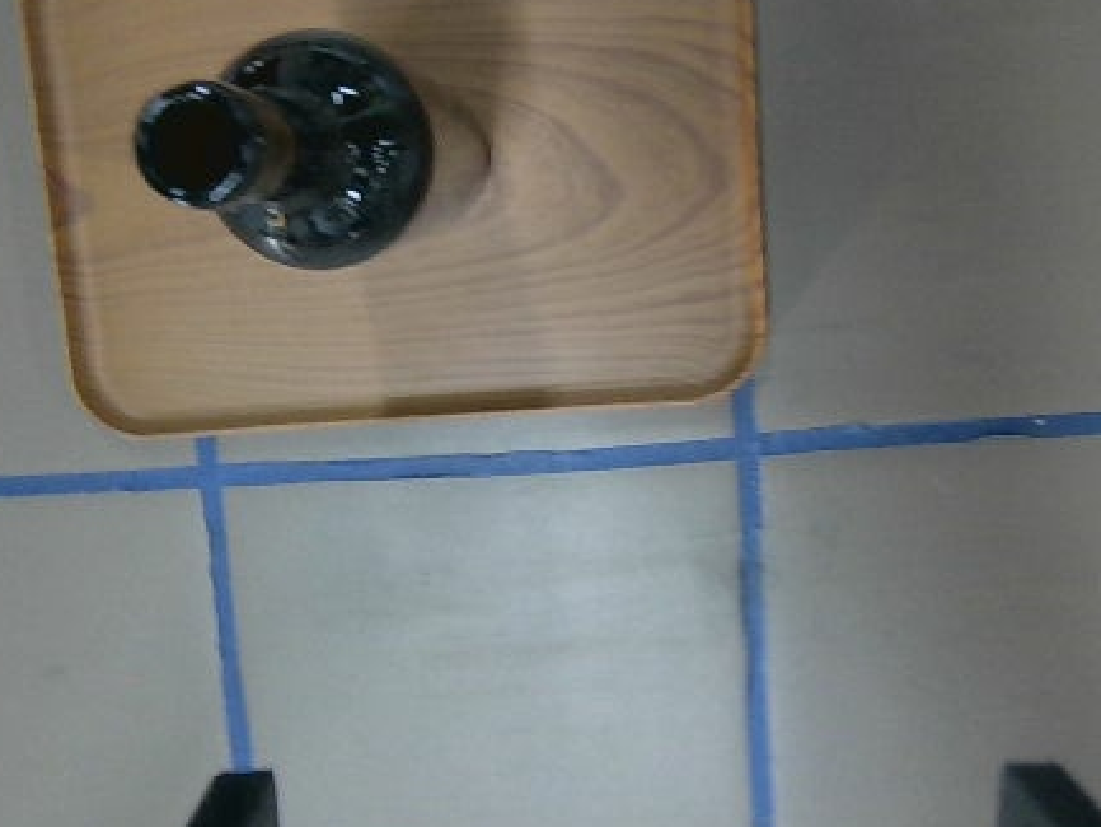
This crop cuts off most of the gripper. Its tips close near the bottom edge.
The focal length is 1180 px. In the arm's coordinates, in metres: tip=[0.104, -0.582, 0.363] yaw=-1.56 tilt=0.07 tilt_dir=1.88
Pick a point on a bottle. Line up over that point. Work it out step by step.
Bottle: pixel (308, 146)
Where the gripper would land: (620, 400)
Offset right in the picture ≈ -0.094 m
Offset up in the picture ≈ 0.101 m
Picture right, in the arm's axes = (cos(yaw), sin(yaw)) = (cos(-1.56), sin(-1.56)) = (0.011, -1.000)
Picture up, in the arm's axes = (-sin(yaw), cos(yaw)) = (1.000, 0.011)
Move = offset right × picture right + offset up × picture up = -0.094 × (0.011, -1.000) + 0.101 × (1.000, 0.011) = (0.100, 0.095) m
Target = tip + move = (0.104, -0.582) + (0.100, 0.095) = (0.204, -0.487) m
Length of the move = √(0.100² + 0.095²) = 0.138 m
Lined up before the move (within 0.02 m)? 0.138 ≥ 0.02, so no
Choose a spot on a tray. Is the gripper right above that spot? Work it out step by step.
Tray: pixel (573, 6)
Where the gripper would land: (620, 400)
Offset right in the picture ≈ -0.020 m
Offset up in the picture ≈ 0.168 m
Picture right, in the arm's axes = (cos(yaw), sin(yaw)) = (cos(-1.56), sin(-1.56)) = (0.011, -1.000)
Picture up, in the arm's axes = (-sin(yaw), cos(yaw)) = (1.000, 0.011)
Move = offset right × picture right + offset up × picture up = -0.020 × (0.011, -1.000) + 0.168 × (1.000, 0.011) = (0.168, 0.022) m
Target = tip + move = (0.104, -0.582) + (0.168, 0.022) = (0.272, -0.560) m
Length of the move = √(0.168² + 0.022²) = 0.169 m
Lined up (within 0.02 m)? 0.169 ≥ 0.02, so no
